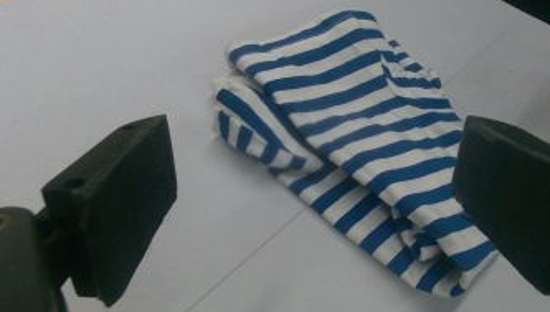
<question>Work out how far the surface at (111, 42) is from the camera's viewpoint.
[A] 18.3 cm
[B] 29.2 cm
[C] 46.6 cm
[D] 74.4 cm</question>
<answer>B</answer>
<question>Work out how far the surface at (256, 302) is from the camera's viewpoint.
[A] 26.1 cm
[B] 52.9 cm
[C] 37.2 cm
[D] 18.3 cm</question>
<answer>D</answer>
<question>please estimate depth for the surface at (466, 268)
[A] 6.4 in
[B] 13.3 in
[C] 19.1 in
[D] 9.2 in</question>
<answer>A</answer>
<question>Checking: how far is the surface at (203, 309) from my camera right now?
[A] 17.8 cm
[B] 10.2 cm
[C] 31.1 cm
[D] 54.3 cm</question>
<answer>A</answer>
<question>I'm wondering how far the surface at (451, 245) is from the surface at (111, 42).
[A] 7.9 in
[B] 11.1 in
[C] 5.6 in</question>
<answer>B</answer>
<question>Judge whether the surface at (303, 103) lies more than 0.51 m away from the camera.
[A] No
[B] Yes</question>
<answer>A</answer>
